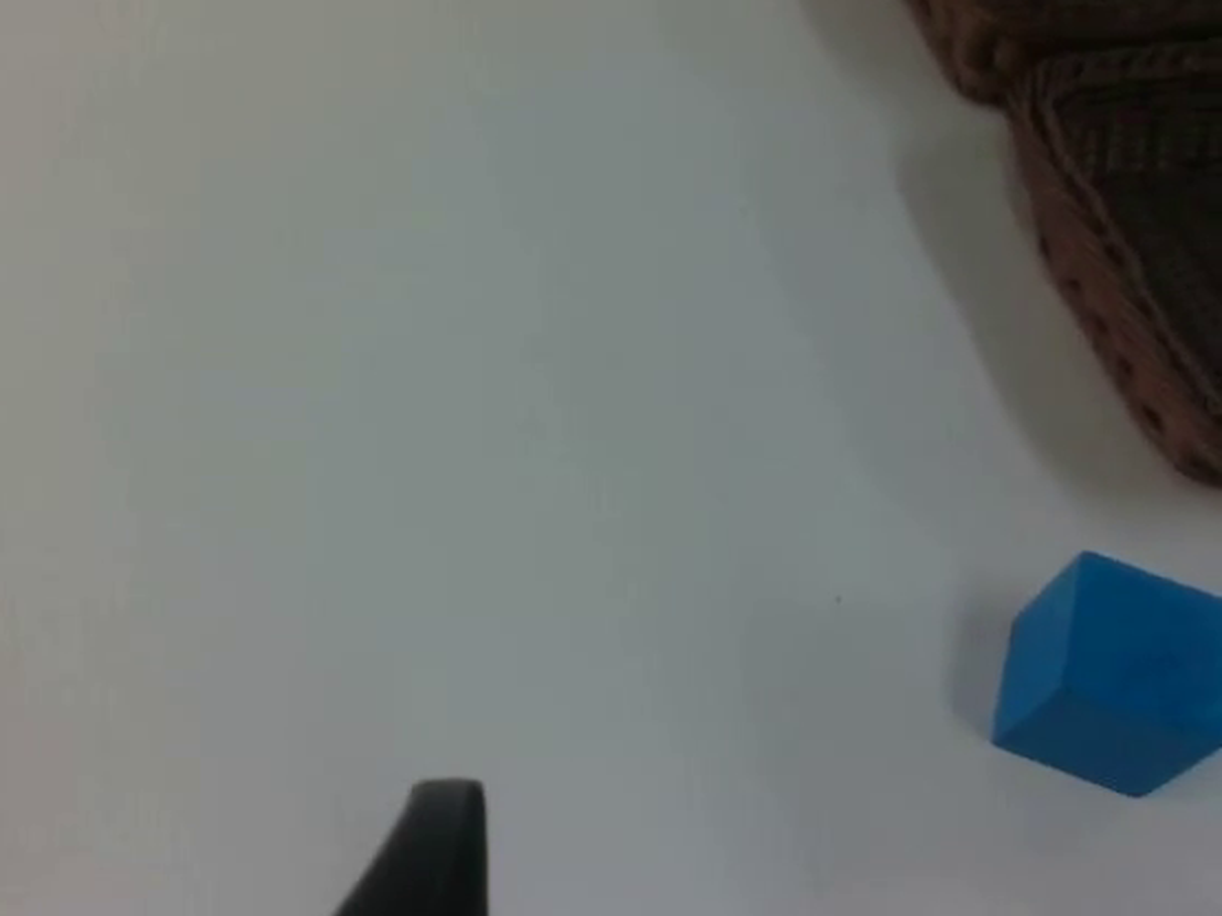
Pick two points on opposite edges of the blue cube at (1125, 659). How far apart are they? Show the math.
Real span ≈ 6.8 cm
Opposite edges: (1085, 781), (1154, 574)
Apparent span = √((1154 - 1085)² + (781 - 574)²) = 218 px
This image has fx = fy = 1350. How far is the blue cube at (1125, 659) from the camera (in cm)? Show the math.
Distance from the camera = focal length · real span / apparent span = 1350 · 6.8 / 218 = 42.1 cm
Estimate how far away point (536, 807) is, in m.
0.40
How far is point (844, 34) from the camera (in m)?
0.59
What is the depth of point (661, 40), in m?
0.58
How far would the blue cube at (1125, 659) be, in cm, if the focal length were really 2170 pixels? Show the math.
Distance from the camera = focal length · real span / apparent span = 2170 · 6.8 / 218 = 67.7 cm
